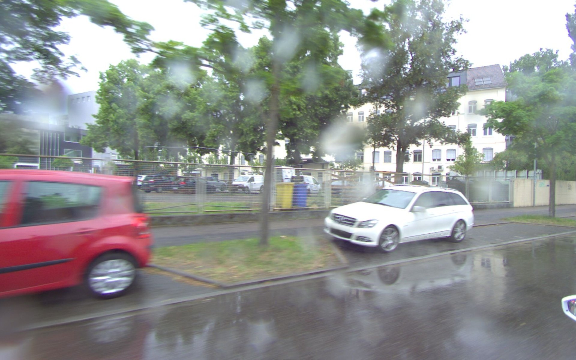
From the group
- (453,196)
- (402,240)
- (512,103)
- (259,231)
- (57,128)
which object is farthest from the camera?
(57,128)

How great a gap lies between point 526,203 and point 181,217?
23508 millimetres

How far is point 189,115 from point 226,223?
1454 cm

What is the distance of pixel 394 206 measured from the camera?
7.06m

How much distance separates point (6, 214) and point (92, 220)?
800mm

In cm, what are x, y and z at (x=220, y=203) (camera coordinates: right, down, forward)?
(-281, 81, 1188)

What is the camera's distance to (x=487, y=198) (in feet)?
60.9

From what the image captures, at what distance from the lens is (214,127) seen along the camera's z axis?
83.1ft

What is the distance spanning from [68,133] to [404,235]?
269ft

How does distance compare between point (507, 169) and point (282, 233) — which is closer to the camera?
point (282, 233)

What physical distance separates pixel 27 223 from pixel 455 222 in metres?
8.87

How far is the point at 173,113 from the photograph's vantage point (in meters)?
23.0

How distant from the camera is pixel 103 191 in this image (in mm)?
3832

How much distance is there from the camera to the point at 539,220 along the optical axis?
12.6 meters

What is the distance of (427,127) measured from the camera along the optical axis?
51.3 feet

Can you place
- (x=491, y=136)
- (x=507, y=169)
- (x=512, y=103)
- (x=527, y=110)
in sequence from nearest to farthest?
1. (x=527, y=110)
2. (x=512, y=103)
3. (x=507, y=169)
4. (x=491, y=136)

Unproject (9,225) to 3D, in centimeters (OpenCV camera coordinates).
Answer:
(-307, 46, 323)

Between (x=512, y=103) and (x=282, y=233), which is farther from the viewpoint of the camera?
(x=512, y=103)

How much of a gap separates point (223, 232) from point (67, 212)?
20.9ft

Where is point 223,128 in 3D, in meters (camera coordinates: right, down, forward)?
(-4.75, -3.66, 20.99)

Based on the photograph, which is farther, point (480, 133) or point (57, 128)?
point (57, 128)

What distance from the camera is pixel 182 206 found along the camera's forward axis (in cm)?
1084

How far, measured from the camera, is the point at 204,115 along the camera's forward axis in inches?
847
